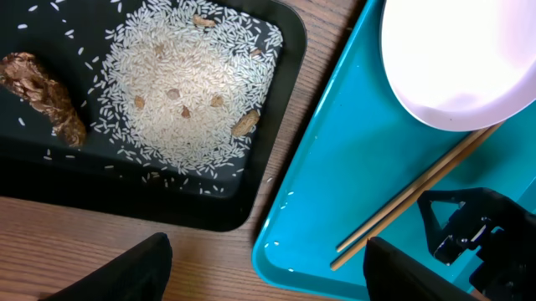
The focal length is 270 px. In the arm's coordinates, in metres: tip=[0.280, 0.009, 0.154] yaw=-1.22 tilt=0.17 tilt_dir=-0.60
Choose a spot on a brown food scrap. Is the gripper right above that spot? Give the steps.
Brown food scrap: at (27, 79)
Going straight down, the gripper lands at: (243, 127)
Error right in the picture ≈ -0.150 m
Error up in the picture ≈ 0.044 m
Picture right, in the arm's axes = (cos(yaw), sin(yaw)) = (cos(-1.22), sin(-1.22)) = (0.344, -0.939)
Picture up, in the arm's axes = (-sin(yaw), cos(yaw)) = (0.939, 0.344)
Move = error right × picture right + error up × picture up = -0.150 × (0.344, -0.939) + 0.044 × (0.939, 0.344) = (-0.010, 0.156) m
Goal = tip + move = (0.280, 0.009) + (-0.010, 0.156) = (0.270, 0.165) m
Distance to move = √((-0.010)² + 0.156²) = 0.156 m
Lined up (within 0.02 m)? 0.156 ≥ 0.02, so no
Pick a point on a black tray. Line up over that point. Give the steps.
Black tray: at (59, 182)
Going straight down, the gripper lands at: (243, 127)
Error right in the picture ≈ -0.157 m
Error up in the picture ≈ -0.043 m
Picture right, in the arm's axes = (cos(yaw), sin(yaw)) = (cos(-1.22), sin(-1.22)) = (0.344, -0.939)
Picture up, in the arm's axes = (-sin(yaw), cos(yaw)) = (0.939, 0.344)
Move = error right × picture right + error up × picture up = -0.157 × (0.344, -0.939) + (-0.043) × (0.939, 0.344) = (-0.094, 0.133) m
Goal = tip + move = (0.280, 0.009) + (-0.094, 0.133) = (0.186, 0.142) m
Distance to move = √((-0.094)² + 0.133²) = 0.163 m
Lined up before moving (within 0.02 m)? 0.163 ≥ 0.02, so no
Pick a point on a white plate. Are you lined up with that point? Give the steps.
White plate: at (458, 43)
Going straight down, the gripper lands at: (243, 127)
Error right in the picture ≈ 0.192 m
Error up in the picture ≈ 0.074 m
Picture right, in the arm's axes = (cos(yaw), sin(yaw)) = (cos(-1.22), sin(-1.22)) = (0.344, -0.939)
Picture up, in the arm's axes = (-sin(yaw), cos(yaw)) = (0.939, 0.344)
Move = error right × picture right + error up × picture up = 0.192 × (0.344, -0.939) + 0.074 × (0.939, 0.344) = (0.136, -0.155) m
Goal = tip + move = (0.280, 0.009) + (0.136, -0.155) = (0.416, -0.146) m
Distance to move = √(0.136² + (-0.155)²) = 0.206 m
Lined up (within 0.02 m)? 0.206 ≥ 0.02, so no
